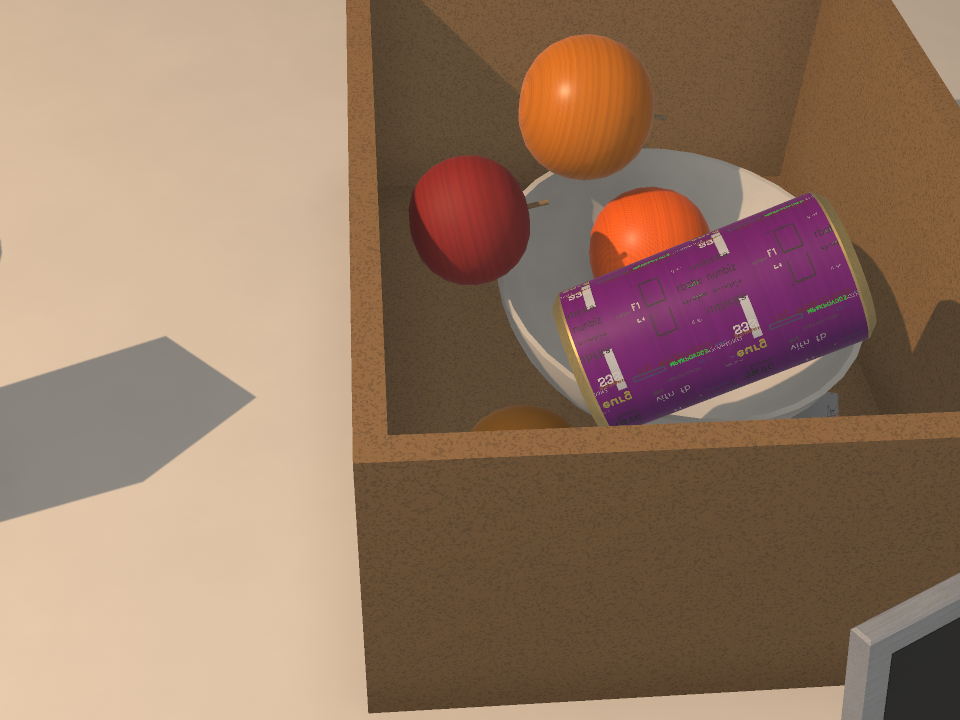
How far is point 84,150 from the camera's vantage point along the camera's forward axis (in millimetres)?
862

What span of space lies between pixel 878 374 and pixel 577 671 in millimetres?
266

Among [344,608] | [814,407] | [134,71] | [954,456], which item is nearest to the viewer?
[954,456]

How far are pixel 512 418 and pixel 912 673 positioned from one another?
0.849 feet

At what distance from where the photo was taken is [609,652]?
1.786 feet

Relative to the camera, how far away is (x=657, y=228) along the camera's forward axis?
63.9cm

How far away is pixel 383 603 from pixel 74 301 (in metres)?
0.346

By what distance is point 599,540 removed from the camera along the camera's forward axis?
0.488 m

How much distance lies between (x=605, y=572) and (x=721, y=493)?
61mm

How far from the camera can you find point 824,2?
764 mm

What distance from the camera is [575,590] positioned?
0.510 m

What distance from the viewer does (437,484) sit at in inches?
17.96

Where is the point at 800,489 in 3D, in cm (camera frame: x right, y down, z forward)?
(12.1, 4.9, 47.6)

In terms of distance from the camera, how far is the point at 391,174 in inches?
32.74

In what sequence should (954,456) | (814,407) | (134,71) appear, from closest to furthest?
1. (954,456)
2. (814,407)
3. (134,71)

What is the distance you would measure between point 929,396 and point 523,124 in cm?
24.7

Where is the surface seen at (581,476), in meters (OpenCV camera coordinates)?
(0.037, 0.042, 0.460)

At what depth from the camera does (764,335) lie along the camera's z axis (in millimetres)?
506

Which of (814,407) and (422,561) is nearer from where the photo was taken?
(422,561)

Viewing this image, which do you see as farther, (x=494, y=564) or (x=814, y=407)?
(x=814, y=407)

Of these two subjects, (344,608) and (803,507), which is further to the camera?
(344,608)

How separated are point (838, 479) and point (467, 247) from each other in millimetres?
197

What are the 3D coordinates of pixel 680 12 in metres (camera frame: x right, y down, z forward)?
(0.122, -0.211, 0.766)
